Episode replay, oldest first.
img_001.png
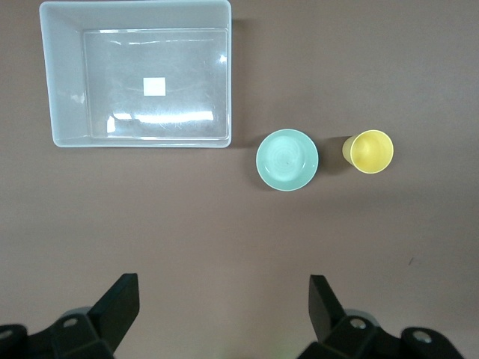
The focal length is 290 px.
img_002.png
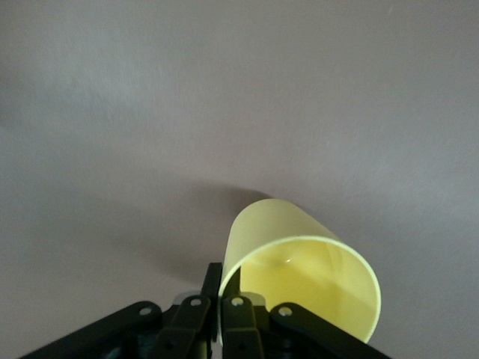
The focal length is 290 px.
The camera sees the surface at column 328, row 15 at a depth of 0.204 m.
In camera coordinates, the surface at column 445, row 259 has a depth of 0.232 m.
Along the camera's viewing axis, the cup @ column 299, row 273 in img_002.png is 0.204 m out.
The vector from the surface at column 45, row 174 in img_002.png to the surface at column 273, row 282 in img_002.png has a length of 0.185 m.
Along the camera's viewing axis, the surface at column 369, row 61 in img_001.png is 0.564 m out.
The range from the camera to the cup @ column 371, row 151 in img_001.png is 0.573 m.
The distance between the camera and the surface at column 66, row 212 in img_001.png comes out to 0.638 m.
